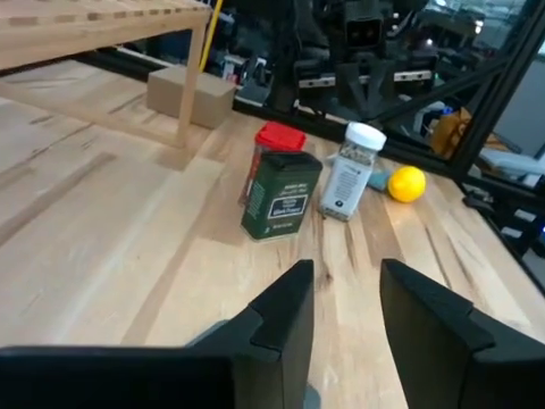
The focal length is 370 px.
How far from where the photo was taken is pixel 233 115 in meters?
0.665

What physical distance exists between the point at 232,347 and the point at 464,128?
0.743 meters

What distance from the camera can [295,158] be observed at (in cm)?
34.9

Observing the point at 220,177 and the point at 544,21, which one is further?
the point at 544,21

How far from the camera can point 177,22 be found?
1.113 ft

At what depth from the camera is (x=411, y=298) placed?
2.93 inches

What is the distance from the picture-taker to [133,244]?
324mm

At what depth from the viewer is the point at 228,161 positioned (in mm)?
501

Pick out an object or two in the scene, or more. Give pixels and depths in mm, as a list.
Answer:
- boxes (283, 197): 349 mm

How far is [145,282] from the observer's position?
29.2 centimetres

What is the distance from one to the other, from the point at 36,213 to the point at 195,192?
0.146 metres

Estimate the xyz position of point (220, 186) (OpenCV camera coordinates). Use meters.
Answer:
(-0.059, -0.021, 0.440)

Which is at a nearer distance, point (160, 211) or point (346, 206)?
point (160, 211)

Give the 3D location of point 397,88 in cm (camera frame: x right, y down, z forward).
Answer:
(17.1, -15.9, 48.8)

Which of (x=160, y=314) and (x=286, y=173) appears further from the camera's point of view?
(x=286, y=173)

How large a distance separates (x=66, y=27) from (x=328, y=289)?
269mm

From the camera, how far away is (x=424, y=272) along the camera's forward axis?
1.311 feet

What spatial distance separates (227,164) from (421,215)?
288mm
